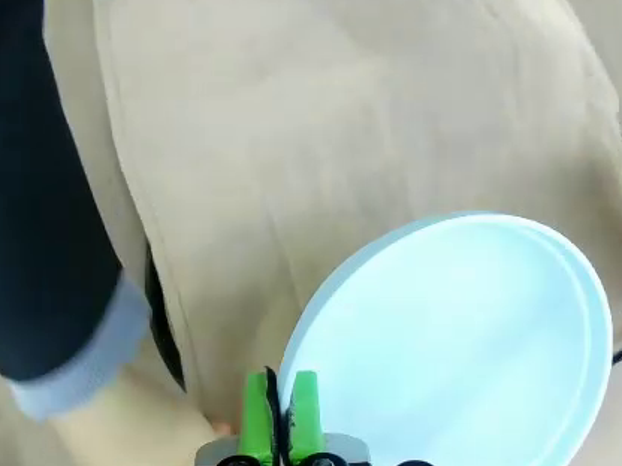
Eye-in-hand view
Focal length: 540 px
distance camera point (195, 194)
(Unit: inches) 14.7 in
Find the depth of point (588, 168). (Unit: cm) 42.9 cm
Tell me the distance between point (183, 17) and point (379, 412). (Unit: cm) 33.6 cm
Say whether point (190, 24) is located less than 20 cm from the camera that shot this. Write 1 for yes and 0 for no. 0
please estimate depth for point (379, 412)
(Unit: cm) 17.1 cm
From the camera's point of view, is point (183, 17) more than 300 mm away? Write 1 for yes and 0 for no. 1
